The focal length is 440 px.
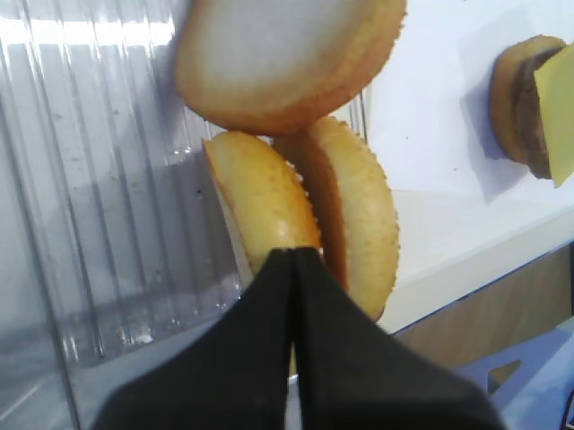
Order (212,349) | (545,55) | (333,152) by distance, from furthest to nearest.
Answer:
1. (545,55)
2. (333,152)
3. (212,349)

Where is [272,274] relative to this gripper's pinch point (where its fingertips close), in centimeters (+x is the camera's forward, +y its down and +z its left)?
(-2.1, -1.0, 0.5)

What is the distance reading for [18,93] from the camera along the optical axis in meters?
0.166

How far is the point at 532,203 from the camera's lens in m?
0.364

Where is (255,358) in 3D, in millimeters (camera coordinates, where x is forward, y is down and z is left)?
(66, 25, 5)

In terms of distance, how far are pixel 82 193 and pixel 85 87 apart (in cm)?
4.3

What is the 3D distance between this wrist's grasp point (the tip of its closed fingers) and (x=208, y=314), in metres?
0.106

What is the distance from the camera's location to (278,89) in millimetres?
157

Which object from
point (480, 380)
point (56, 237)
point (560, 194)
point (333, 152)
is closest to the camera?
point (333, 152)

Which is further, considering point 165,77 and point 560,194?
point 560,194

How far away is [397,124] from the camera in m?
0.274

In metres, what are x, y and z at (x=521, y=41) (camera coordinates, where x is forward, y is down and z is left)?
(0.341, -0.118, -0.180)

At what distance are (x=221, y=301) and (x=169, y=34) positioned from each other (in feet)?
0.416

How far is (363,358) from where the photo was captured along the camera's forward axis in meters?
0.066

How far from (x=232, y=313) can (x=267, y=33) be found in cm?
11.5

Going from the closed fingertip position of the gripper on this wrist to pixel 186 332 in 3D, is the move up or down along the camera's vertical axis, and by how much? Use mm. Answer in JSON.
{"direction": "down", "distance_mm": 38}

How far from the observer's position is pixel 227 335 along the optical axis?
0.244 ft

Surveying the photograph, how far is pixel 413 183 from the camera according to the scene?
0.938 feet

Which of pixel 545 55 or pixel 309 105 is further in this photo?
pixel 545 55

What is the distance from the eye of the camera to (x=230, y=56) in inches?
6.68

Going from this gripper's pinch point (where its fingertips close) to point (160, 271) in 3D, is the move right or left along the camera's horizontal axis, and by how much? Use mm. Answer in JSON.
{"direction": "left", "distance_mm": 59}

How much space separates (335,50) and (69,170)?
114mm

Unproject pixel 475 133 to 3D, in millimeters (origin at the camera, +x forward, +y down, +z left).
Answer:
(321, -44, -136)

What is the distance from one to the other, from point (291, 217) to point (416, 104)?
194 millimetres

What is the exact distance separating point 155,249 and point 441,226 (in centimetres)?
19.7

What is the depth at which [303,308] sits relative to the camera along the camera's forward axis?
0.087m

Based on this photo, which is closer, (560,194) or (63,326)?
(63,326)
